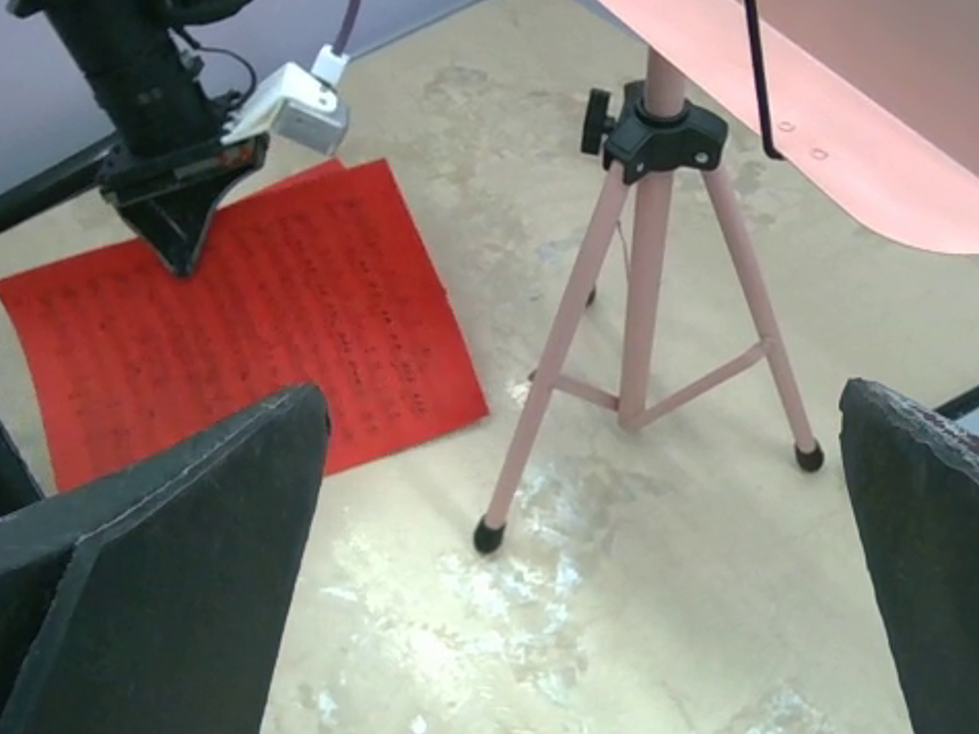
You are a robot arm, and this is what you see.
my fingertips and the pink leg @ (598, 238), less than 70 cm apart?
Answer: yes
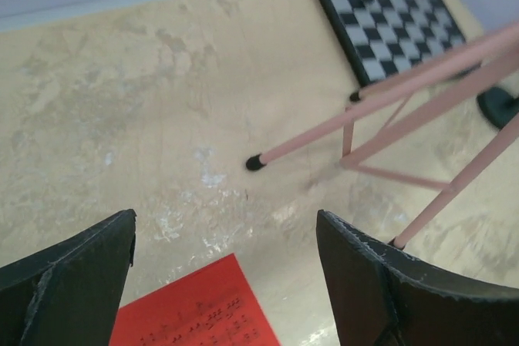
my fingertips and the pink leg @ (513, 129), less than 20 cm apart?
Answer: no
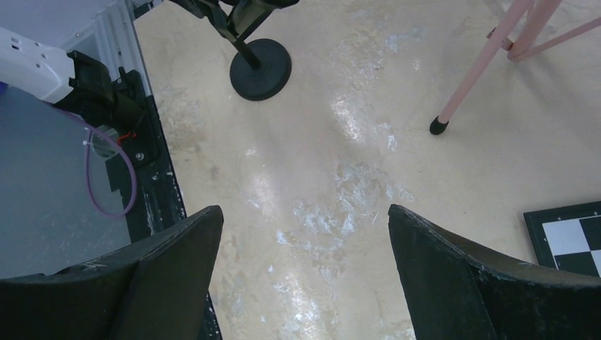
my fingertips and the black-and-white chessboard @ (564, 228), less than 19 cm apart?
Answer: no
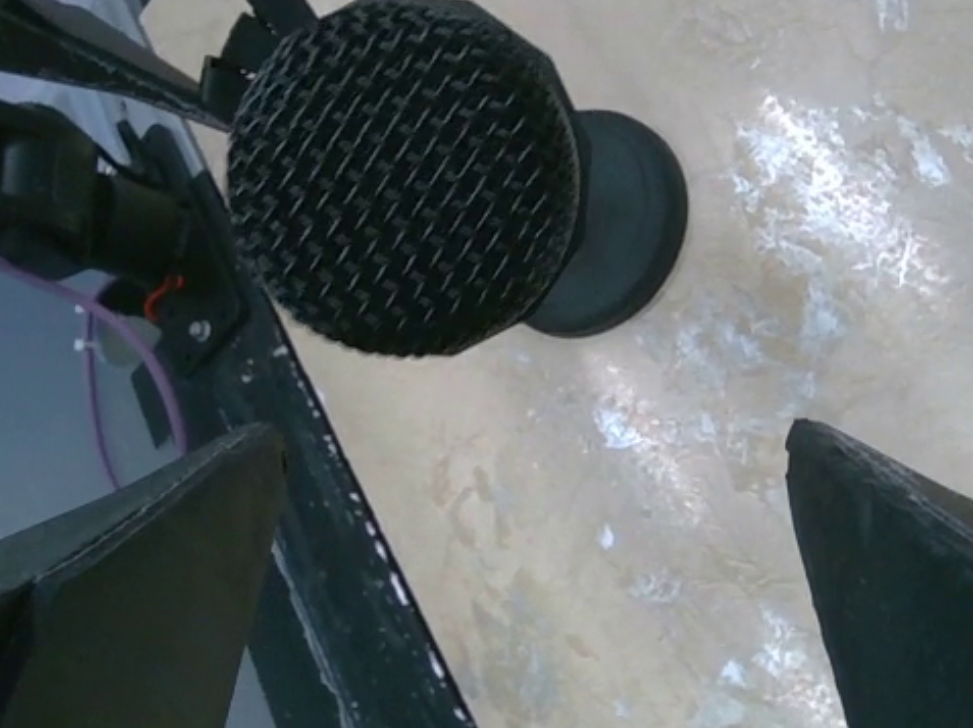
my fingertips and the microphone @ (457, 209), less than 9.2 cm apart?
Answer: yes
